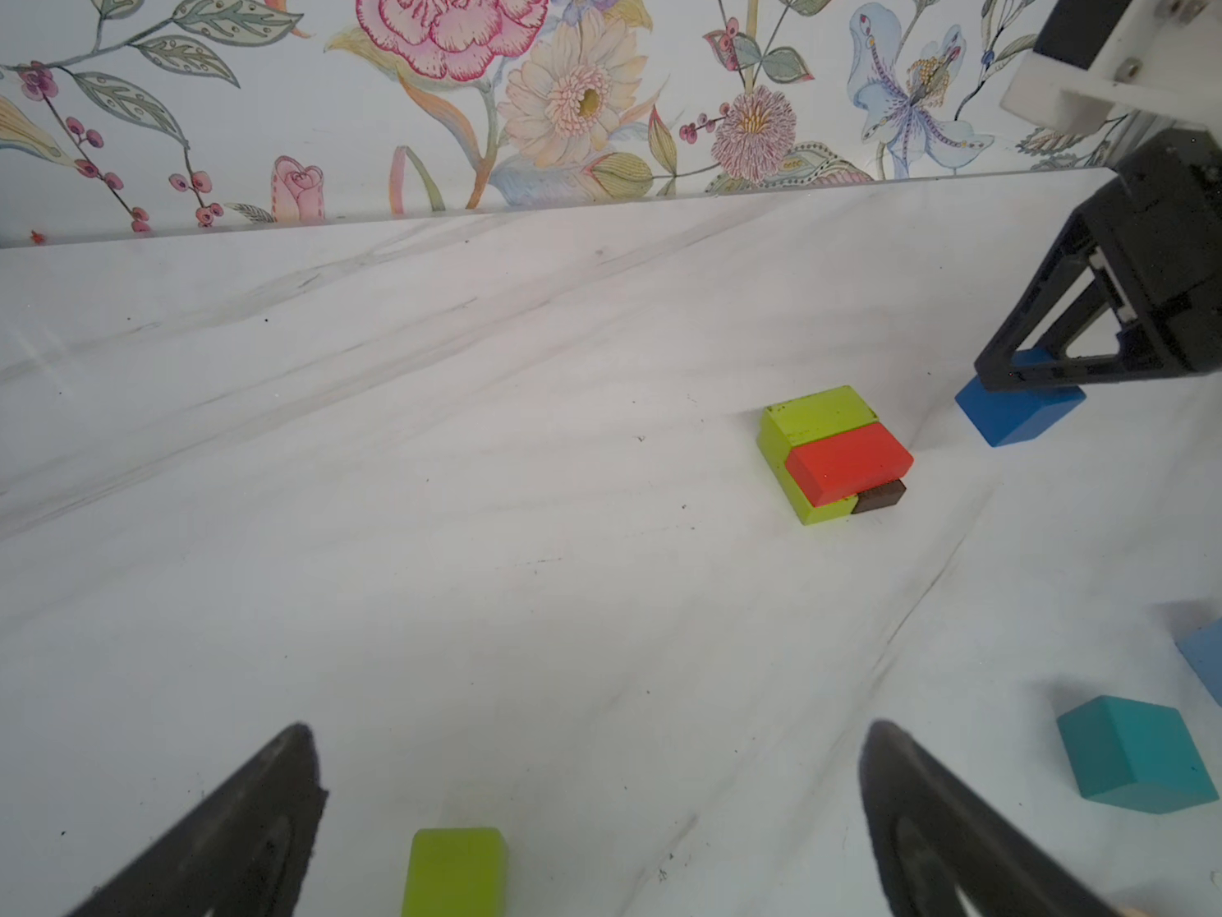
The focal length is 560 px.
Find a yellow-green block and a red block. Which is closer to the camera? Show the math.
Yellow-green block: pixel (454, 895), depth ≈ 18.0 cm
Red block: pixel (859, 460), depth ≈ 30.2 cm
Comparison: 18.0 < 30.2
Closer: yellow-green block
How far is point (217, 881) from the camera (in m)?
0.07
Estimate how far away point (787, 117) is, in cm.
57.0
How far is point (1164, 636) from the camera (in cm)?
27.4
